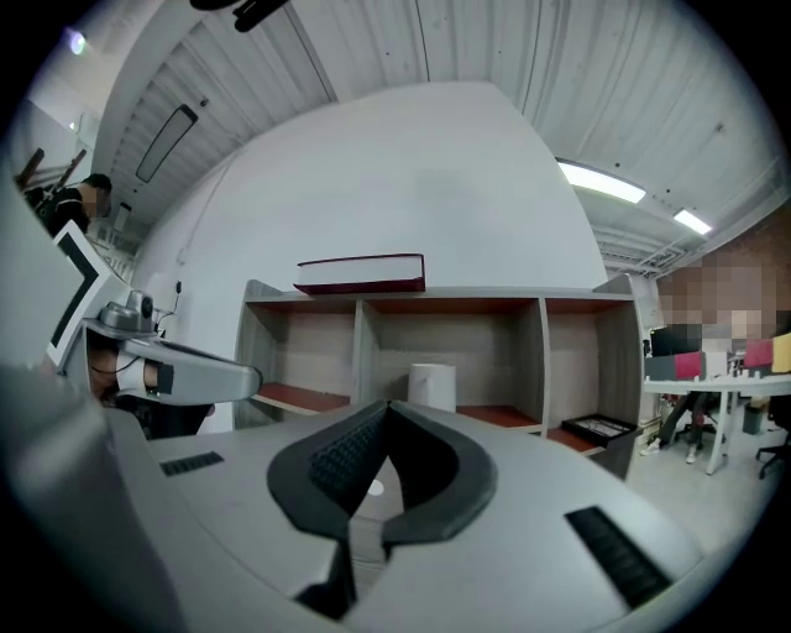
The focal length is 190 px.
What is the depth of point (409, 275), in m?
0.27
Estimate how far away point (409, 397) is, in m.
0.31
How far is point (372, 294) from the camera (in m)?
0.32
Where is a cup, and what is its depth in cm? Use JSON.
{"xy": [431, 387], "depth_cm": 27.7}
